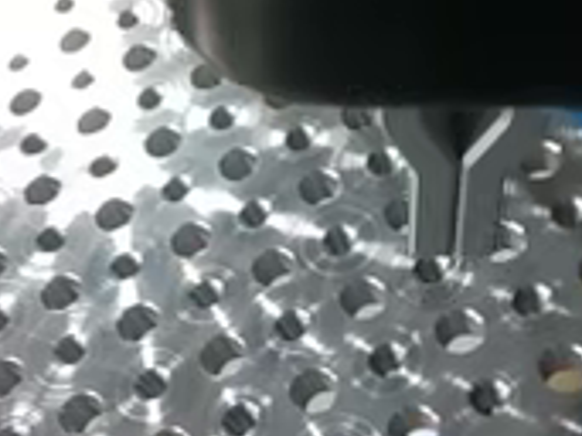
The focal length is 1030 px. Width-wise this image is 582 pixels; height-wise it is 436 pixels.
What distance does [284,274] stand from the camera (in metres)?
0.204

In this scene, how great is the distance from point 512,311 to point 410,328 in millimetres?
19

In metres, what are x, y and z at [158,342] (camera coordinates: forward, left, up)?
(0.203, 0.026, -0.024)

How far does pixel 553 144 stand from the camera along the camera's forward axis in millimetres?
202

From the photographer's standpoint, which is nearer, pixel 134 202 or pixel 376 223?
pixel 376 223

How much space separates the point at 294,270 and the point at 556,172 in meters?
0.055

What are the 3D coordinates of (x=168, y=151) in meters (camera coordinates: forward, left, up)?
(0.229, 0.027, 0.015)

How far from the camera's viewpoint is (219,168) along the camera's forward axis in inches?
8.76

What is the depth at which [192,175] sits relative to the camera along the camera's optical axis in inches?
8.81

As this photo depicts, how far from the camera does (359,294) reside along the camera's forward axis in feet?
0.644

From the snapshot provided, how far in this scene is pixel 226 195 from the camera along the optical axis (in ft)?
0.716

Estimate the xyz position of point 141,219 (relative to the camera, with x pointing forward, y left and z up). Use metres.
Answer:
(0.221, 0.031, 0.000)

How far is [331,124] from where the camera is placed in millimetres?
220

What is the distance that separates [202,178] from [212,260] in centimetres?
2.1

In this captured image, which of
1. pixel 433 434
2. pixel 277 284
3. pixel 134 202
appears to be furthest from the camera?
pixel 134 202

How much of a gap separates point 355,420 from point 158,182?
2.87 inches

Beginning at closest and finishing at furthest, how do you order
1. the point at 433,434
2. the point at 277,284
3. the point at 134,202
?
the point at 433,434
the point at 277,284
the point at 134,202

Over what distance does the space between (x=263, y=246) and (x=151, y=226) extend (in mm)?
26

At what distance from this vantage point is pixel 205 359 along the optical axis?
19.8 centimetres

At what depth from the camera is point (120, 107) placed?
241 millimetres

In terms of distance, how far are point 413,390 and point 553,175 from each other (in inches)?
2.02

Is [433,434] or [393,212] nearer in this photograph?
[433,434]
